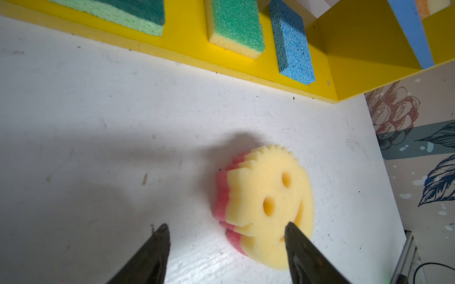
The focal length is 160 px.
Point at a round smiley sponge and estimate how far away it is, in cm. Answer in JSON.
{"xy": [264, 185], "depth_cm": 14.3}
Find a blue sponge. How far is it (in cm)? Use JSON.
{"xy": [291, 43], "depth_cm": 24.6}
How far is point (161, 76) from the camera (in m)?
0.146
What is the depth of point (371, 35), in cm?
30.0
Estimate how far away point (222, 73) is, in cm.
18.8
